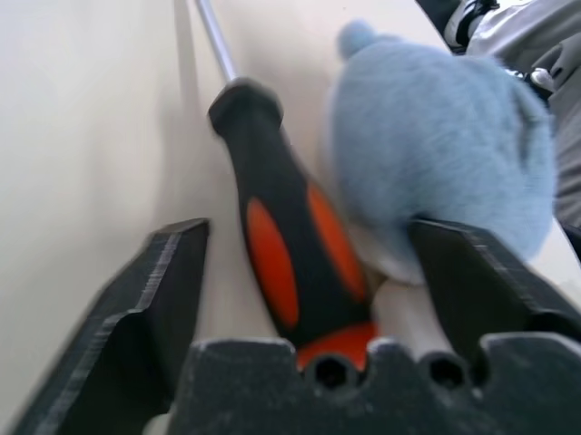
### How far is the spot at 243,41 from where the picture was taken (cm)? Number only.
16.8

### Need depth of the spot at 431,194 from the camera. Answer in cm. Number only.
10.2

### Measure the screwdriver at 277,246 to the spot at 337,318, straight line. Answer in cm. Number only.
2.2

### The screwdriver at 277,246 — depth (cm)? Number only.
8.8

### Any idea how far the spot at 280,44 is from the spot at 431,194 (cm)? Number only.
11.9

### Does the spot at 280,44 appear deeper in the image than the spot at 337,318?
yep

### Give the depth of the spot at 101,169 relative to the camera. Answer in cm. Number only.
11.9

